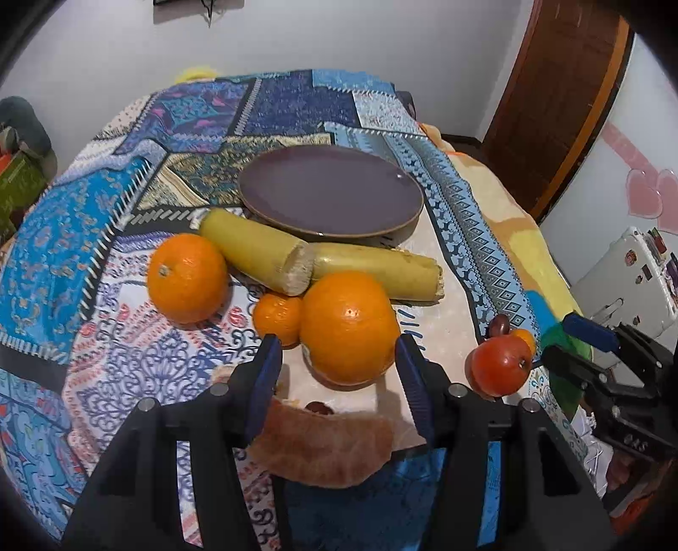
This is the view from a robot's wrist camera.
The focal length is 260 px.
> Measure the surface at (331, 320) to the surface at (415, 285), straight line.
Approx. 8.5 cm
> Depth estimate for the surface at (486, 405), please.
Approx. 6.4 cm
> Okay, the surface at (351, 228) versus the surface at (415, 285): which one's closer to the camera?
The surface at (415, 285)
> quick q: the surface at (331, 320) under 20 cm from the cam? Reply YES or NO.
YES
